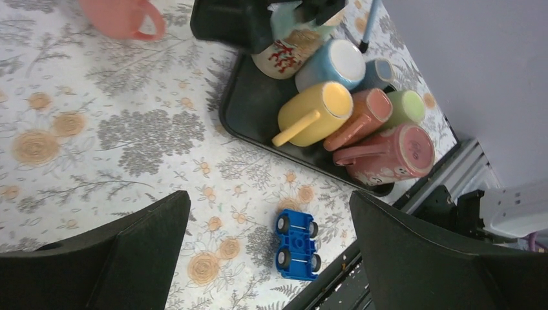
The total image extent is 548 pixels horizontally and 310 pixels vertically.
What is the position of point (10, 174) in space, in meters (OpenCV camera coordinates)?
(-0.281, 0.018, 0.292)

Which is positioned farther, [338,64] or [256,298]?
[338,64]

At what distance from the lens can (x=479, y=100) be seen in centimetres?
66.6

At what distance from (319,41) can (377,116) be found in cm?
13.8

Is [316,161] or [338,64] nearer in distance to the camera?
[338,64]

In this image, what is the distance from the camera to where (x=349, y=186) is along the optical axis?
19.38 inches

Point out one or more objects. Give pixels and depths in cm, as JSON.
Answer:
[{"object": "pink mug", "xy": [119, 16], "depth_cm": 31.5}]

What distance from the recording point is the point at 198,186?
376mm

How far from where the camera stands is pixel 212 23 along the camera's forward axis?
0.612 ft

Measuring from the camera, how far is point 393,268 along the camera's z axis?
9.7 cm

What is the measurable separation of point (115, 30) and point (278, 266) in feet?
1.206

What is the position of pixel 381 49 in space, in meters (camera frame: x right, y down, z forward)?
(0.237, -0.243, 0.617)

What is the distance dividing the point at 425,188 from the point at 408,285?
22.21 inches

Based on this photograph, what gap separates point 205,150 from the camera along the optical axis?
0.391 meters

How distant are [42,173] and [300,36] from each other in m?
0.351

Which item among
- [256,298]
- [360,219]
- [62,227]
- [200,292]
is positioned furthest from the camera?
[256,298]

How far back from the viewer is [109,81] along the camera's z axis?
0.355 m

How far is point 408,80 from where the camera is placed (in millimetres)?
638
